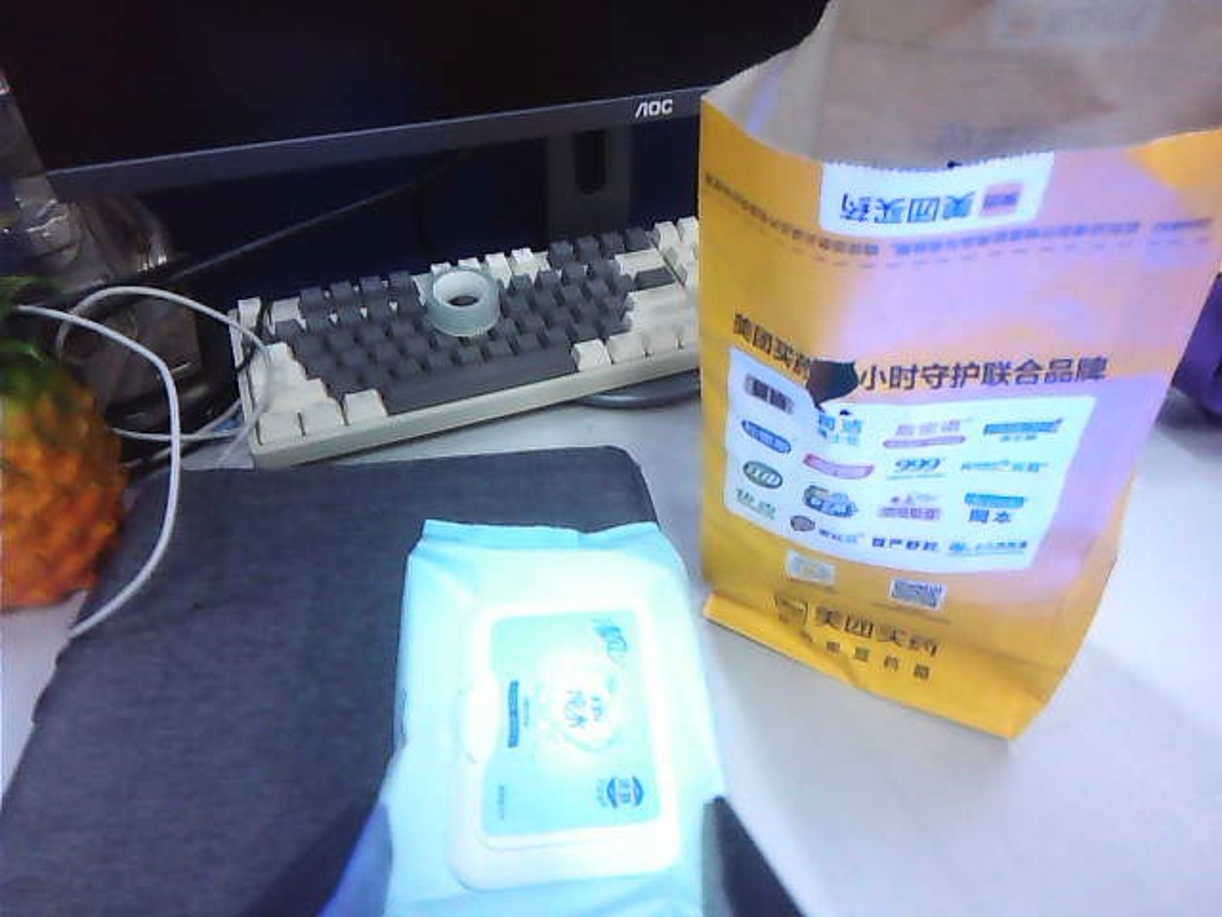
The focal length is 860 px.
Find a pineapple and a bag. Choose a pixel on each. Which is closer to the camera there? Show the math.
Pineapple: at (62, 472), depth ≈ 40.1 cm
Bag: at (961, 195), depth ≈ 21.3 cm
Depths: 21.3 < 40.1
Closer to the camera: bag
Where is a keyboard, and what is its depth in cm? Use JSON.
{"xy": [405, 354], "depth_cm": 54.5}
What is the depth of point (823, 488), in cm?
30.3
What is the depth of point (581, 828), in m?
0.28
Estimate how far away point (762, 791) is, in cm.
36.6
